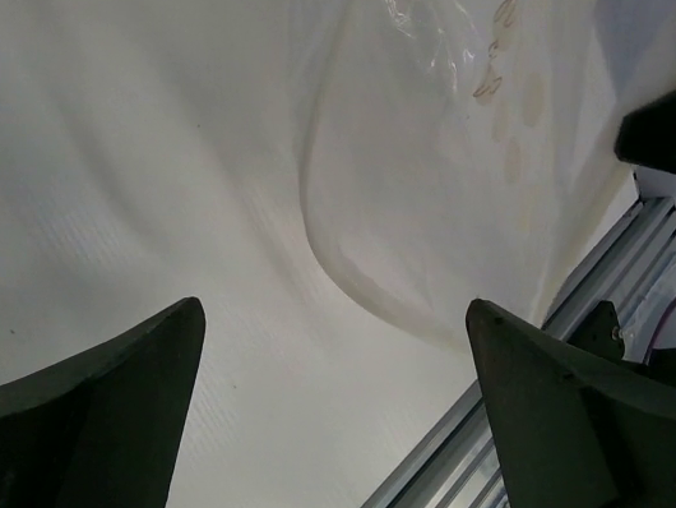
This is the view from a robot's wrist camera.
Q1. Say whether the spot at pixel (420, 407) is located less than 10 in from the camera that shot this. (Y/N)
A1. N

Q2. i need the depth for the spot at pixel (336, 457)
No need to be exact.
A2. 13 in

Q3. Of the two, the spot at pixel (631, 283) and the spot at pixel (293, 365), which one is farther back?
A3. the spot at pixel (631, 283)

